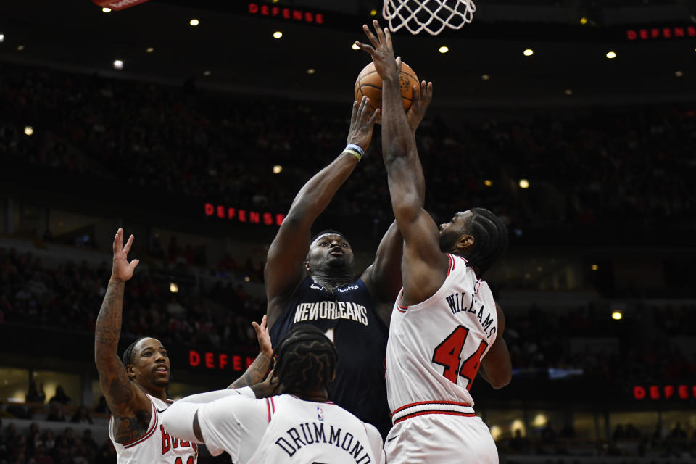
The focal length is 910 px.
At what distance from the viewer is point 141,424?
5812 millimetres

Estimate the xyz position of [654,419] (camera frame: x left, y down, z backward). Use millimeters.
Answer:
(-9703, 5937, -28672)

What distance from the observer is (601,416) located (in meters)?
28.5

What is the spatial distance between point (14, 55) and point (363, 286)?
89.4 feet

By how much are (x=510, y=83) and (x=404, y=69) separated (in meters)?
29.6

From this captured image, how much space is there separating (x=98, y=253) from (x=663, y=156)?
66.7 feet

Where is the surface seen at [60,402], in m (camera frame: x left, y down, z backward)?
(6.32, 3.76, -19.91)

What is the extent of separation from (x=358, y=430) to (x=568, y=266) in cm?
2998

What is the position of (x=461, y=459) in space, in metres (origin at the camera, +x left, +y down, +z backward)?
(-0.59, 1.18, -4.68)

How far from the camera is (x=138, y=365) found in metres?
6.32

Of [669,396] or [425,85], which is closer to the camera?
[425,85]

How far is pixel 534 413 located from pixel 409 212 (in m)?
24.9

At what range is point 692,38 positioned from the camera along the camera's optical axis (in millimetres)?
30391

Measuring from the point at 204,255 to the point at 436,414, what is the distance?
81.6ft

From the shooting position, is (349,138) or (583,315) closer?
(349,138)

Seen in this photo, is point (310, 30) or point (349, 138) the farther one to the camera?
point (310, 30)

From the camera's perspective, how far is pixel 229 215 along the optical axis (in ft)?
89.7

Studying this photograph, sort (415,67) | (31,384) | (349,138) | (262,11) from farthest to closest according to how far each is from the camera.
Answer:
(415,67) → (262,11) → (31,384) → (349,138)

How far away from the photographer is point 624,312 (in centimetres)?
2942

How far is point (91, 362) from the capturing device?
70.4ft

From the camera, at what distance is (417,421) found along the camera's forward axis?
4.77 meters

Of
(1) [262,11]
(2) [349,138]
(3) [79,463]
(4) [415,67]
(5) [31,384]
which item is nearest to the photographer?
(2) [349,138]

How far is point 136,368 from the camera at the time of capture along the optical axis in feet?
20.7
